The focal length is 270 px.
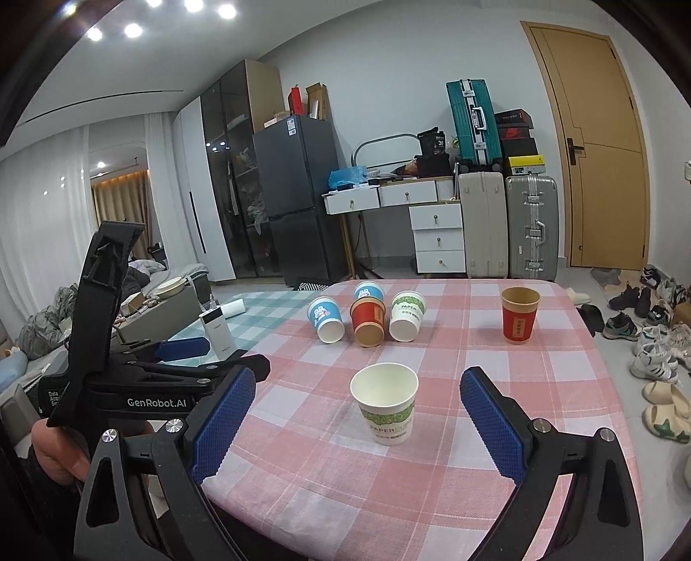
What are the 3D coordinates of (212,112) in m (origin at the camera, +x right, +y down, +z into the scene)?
(-1.798, -2.313, 2.343)

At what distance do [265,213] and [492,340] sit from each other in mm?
2778

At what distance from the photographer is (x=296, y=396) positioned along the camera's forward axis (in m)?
0.406

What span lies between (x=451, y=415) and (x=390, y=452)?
97 millimetres

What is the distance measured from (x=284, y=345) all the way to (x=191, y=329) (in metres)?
0.740

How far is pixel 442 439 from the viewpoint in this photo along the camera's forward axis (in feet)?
0.916

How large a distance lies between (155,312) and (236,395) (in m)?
1.336

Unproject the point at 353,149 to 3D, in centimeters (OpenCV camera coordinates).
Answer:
(-2.4, -148.9, 237.0)

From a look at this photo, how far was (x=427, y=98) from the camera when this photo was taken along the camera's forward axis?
1.875 m

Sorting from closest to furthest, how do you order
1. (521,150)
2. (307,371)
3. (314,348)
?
(307,371), (314,348), (521,150)

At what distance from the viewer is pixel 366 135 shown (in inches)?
89.06

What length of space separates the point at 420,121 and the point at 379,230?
119.1 centimetres

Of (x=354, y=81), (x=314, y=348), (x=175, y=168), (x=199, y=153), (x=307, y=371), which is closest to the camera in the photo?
(x=307, y=371)

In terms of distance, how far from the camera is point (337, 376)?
1.444 feet

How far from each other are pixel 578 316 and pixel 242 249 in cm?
336.3

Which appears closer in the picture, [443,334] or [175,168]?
[443,334]

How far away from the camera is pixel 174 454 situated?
2.06 inches

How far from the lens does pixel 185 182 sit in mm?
3000

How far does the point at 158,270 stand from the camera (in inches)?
88.52

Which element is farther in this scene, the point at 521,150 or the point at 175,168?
the point at 175,168

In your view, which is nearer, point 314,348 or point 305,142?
point 314,348

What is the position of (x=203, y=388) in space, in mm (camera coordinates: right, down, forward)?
(-79, 47, 114)

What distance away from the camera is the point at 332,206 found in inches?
83.39
